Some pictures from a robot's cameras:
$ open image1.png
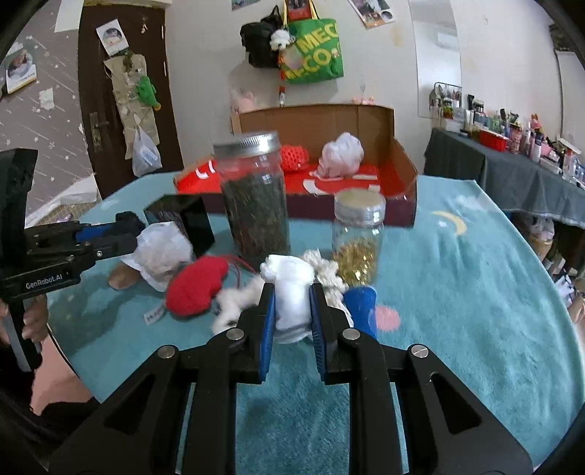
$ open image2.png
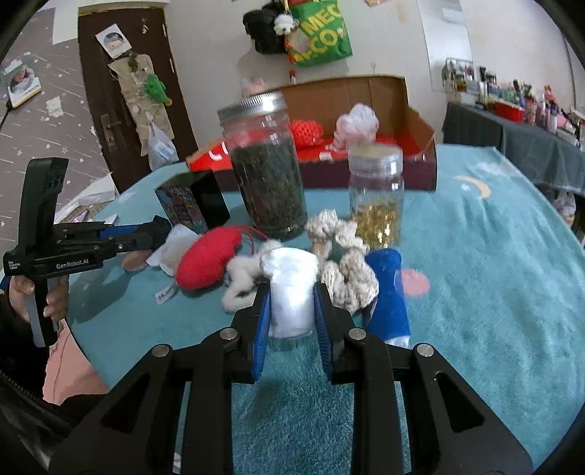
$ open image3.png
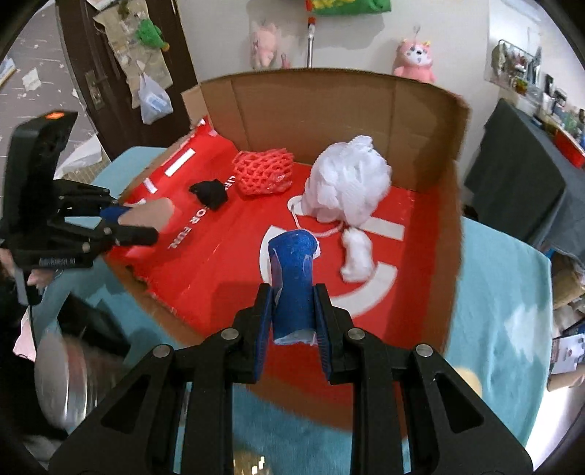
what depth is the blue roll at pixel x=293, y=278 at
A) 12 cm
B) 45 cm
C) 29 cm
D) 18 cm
A)
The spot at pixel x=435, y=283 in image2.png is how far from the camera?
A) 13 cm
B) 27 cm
A)
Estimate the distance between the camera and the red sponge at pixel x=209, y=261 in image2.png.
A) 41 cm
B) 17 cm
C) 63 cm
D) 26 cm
B)
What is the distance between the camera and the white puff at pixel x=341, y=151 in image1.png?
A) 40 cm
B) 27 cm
A)
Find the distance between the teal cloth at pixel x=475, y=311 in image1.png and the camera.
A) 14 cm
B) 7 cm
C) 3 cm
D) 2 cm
A)
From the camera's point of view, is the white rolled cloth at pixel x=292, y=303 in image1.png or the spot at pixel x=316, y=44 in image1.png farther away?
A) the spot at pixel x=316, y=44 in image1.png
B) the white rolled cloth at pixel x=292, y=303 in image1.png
A)
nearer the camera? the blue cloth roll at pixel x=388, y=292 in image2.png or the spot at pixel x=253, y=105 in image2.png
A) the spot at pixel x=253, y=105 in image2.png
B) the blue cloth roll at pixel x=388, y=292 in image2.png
B)
